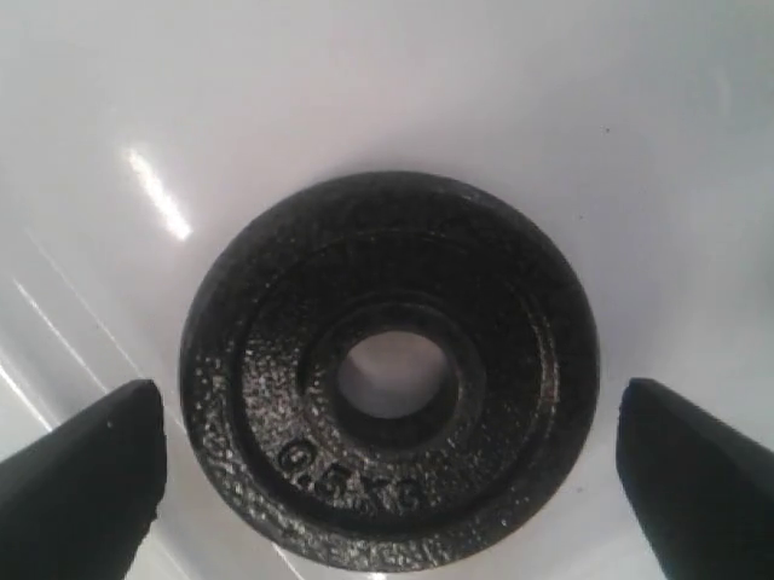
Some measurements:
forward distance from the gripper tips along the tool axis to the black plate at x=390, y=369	1.0 in
